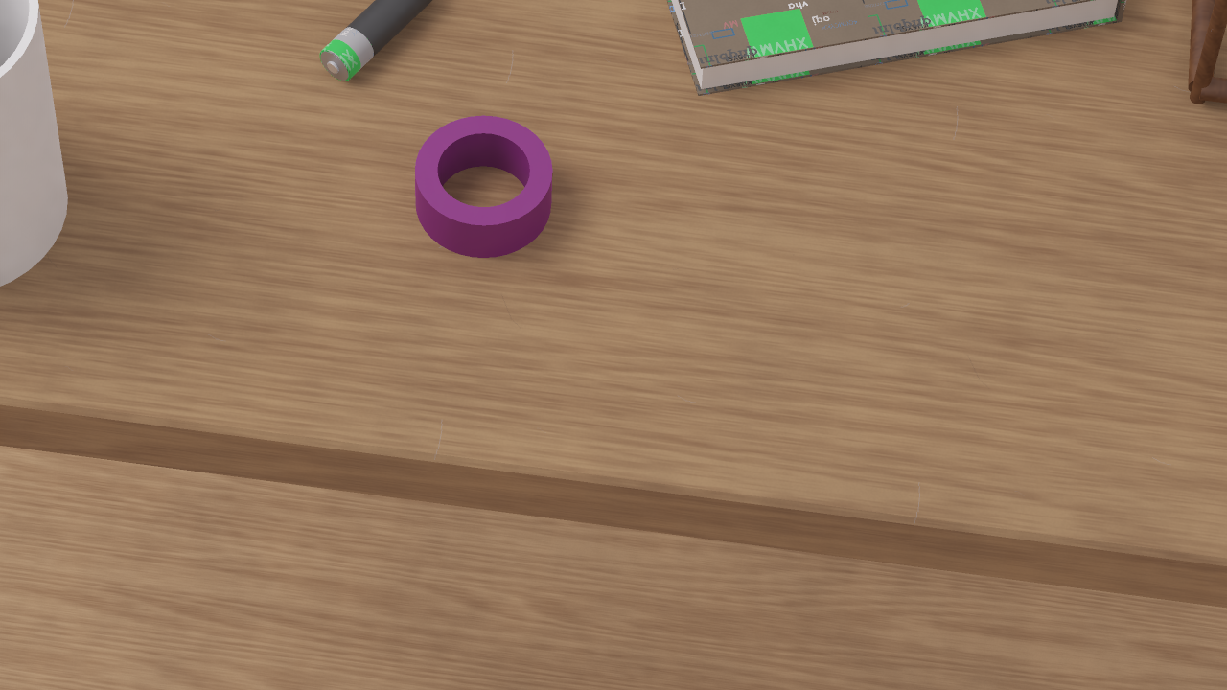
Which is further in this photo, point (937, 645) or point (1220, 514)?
point (937, 645)

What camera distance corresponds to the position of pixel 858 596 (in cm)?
209.1

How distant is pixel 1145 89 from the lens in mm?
1298

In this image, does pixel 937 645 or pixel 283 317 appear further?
pixel 937 645

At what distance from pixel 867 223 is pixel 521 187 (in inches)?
4.79

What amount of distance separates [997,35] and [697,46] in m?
0.113

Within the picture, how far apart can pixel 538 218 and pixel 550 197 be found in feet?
0.035

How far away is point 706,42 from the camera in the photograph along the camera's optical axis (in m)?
1.282

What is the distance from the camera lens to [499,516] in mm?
2114

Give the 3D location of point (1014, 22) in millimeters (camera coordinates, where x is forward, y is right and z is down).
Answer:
(1303, 145, -117)

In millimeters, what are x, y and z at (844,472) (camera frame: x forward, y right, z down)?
(1201, 77, 43)

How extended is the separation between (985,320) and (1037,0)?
0.133m

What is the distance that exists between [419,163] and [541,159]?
4.2cm

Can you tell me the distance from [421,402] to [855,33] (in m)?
0.214

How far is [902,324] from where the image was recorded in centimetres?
123.6

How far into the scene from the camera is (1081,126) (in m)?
1.287

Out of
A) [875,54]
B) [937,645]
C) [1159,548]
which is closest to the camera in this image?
[1159,548]

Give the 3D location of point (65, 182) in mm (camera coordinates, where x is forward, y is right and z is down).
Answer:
(1252, -191, -57)

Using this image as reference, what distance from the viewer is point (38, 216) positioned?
122.1 centimetres

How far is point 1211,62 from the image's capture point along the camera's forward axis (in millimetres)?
1275

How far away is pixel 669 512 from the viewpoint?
47.50 inches

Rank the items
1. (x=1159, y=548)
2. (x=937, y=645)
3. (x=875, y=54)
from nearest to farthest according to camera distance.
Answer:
1. (x=1159, y=548)
2. (x=875, y=54)
3. (x=937, y=645)
